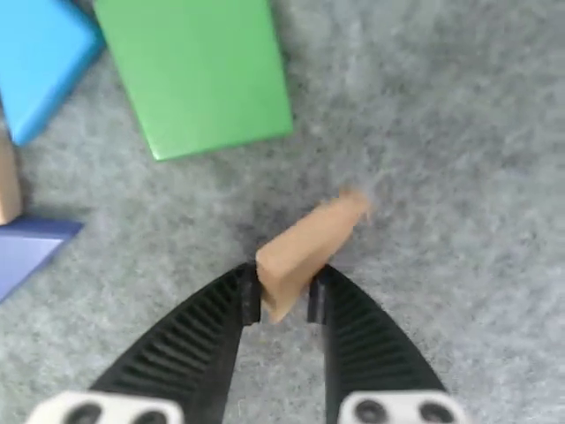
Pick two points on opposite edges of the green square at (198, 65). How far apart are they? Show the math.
Actual size: about 3.7 cm
Edge pixels: (123, 81), (278, 50)
Size in pixels = sqrt((278 - 123)^2 + (81 - 50)^2) = 158 px
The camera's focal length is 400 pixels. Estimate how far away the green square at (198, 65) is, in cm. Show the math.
Depth = focal length * actual size / size in pixels = 400 * 3.7 / 158 = 9.4 cm
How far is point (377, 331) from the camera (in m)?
0.10
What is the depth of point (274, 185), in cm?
11.0
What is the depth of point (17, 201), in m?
0.11
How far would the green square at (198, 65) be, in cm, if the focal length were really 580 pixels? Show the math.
Depth = focal length * actual size / size in pixels = 580 * 3.7 / 158 = 13.6 cm
